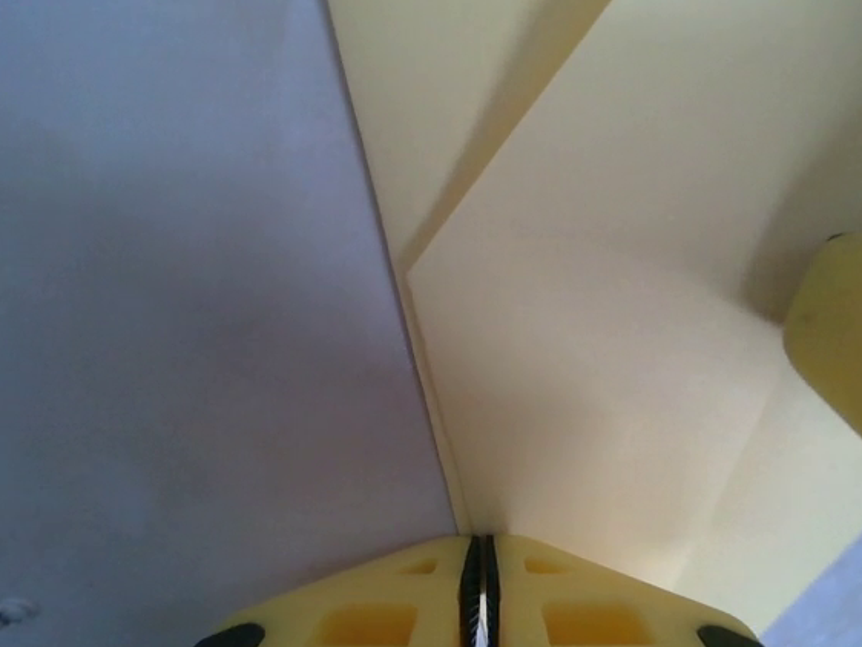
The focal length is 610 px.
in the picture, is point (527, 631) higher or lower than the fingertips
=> Lower.
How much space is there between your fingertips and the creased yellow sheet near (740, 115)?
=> About 7.9 centimetres.
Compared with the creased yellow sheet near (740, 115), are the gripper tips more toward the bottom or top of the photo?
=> Bottom.
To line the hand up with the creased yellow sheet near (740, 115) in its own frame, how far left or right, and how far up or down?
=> Right: 3.9 centimetres, up: 6.3 centimetres.
